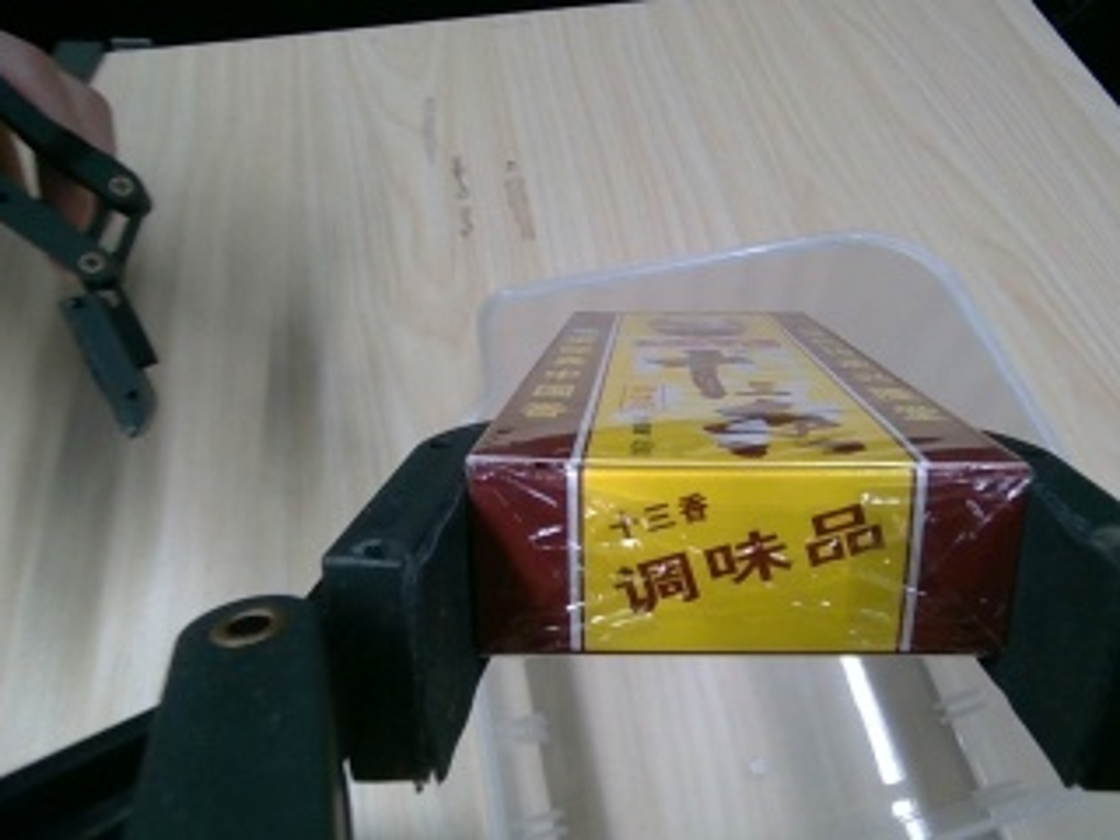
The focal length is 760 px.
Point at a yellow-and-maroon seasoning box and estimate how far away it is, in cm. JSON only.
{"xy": [740, 502], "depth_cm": 7.6}
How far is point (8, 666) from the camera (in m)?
0.23
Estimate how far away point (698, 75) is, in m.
0.39
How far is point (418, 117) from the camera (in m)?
0.36
